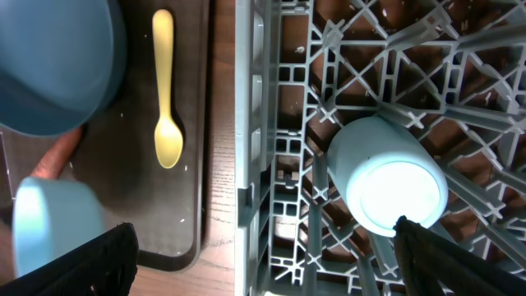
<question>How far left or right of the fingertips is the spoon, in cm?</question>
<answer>left 10.0</answer>
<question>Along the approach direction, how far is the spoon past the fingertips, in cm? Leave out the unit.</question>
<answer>19.3</answer>
